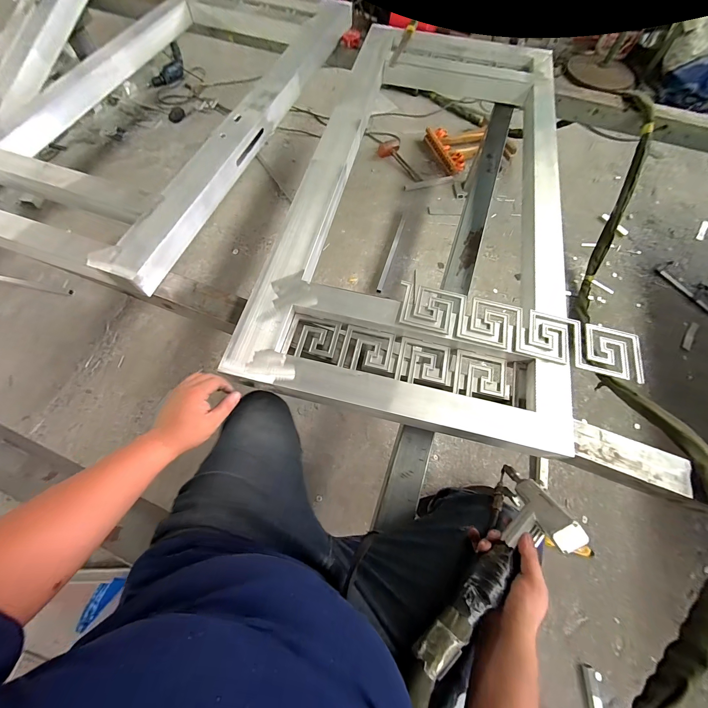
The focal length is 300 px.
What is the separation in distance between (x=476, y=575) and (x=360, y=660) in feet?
0.658

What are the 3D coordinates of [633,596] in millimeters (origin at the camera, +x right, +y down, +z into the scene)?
(855, 743, 927)

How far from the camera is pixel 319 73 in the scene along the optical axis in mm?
1985

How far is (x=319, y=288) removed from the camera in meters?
0.709

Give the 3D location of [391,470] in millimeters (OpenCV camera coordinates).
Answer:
(85, 269, 696)

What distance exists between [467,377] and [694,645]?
1.880 feet

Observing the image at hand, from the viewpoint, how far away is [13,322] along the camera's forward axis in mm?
1204

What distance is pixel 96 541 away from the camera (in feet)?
1.106

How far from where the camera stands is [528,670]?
1.139 ft

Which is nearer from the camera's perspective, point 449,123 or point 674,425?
point 674,425

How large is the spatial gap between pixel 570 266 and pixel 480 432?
4.099 feet

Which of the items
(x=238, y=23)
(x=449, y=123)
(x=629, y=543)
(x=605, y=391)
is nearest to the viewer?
(x=629, y=543)

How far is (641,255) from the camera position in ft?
4.782

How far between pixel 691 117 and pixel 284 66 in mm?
1528

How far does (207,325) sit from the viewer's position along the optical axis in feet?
3.891

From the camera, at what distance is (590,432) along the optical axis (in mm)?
665

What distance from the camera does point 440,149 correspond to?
5.537 ft

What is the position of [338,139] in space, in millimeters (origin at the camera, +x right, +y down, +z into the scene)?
(-47, -643, 907)

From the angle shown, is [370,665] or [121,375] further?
[121,375]

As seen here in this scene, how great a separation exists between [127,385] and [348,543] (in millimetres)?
1047

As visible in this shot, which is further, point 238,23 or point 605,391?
point 238,23

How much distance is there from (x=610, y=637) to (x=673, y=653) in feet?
1.633

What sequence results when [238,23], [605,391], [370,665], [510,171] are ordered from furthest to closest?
1. [510,171]
2. [238,23]
3. [605,391]
4. [370,665]
